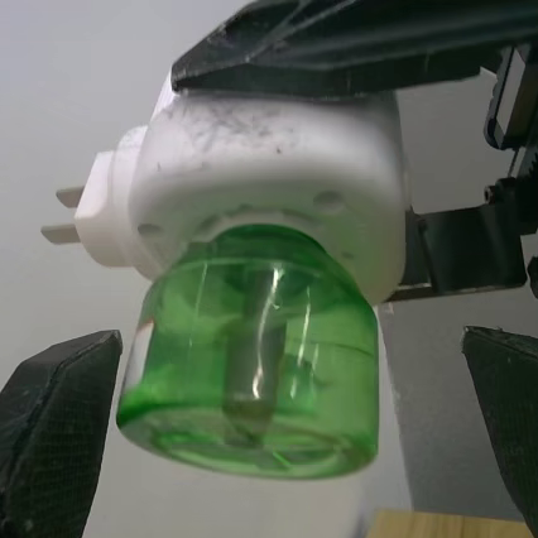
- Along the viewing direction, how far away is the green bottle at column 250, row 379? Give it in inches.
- Its depth is about 3.0 inches.
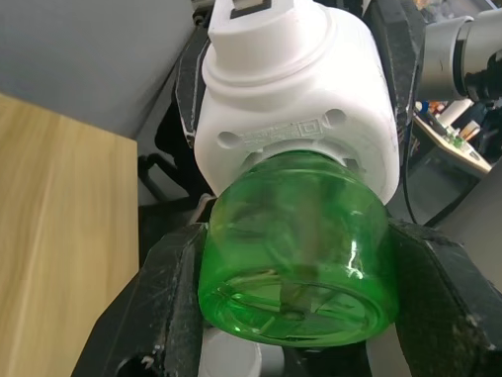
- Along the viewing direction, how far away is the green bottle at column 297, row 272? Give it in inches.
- Its depth is about 2.9 inches.
